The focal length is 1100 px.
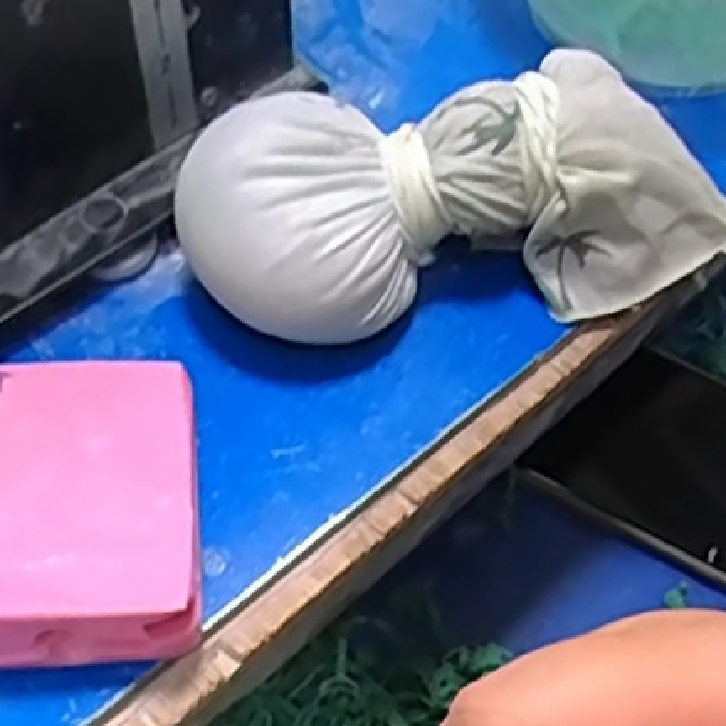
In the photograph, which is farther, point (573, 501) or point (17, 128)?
point (573, 501)

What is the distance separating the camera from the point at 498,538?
0.409 meters

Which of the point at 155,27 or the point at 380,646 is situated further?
the point at 380,646

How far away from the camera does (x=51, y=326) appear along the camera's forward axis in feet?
0.993

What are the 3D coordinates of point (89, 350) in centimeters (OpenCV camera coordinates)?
(-7.3, -0.3, 29.9)

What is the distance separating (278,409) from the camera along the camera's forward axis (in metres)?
0.289

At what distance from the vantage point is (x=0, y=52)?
10.07 inches

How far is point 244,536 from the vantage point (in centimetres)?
26.8

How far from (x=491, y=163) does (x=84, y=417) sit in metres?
0.116

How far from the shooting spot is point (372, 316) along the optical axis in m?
0.282

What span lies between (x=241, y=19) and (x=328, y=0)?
2.88 inches

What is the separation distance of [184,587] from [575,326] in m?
0.133

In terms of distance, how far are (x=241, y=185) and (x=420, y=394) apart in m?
0.071

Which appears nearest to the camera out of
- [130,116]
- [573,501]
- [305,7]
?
[130,116]

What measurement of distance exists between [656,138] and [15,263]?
0.558ft

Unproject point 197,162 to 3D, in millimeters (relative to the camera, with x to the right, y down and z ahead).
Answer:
(-40, -48, 274)

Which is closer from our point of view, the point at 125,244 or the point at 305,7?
the point at 125,244

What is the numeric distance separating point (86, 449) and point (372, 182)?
95mm

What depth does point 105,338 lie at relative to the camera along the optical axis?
0.986ft

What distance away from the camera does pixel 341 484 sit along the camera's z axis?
0.277 meters

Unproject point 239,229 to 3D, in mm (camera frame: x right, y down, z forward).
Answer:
(-29, -31, 267)

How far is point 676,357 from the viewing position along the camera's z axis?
17.53 inches

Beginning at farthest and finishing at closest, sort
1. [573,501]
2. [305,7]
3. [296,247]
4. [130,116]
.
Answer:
[573,501] > [305,7] > [130,116] > [296,247]
